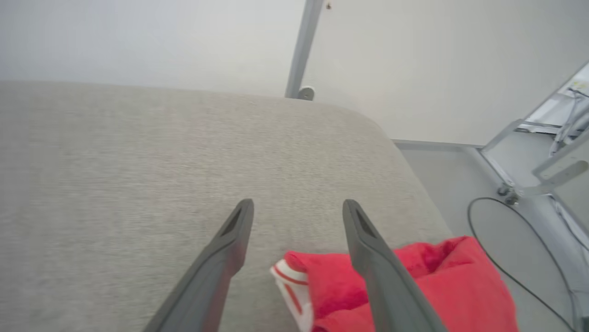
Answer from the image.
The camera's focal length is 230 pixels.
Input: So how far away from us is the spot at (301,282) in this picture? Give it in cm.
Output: 17.6 cm
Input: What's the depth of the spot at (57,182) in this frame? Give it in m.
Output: 0.181 m
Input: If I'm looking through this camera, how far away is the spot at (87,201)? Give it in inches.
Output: 7.0 in
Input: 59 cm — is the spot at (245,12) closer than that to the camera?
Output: yes
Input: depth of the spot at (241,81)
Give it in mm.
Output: 496 mm
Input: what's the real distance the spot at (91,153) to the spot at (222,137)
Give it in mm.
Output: 124 mm
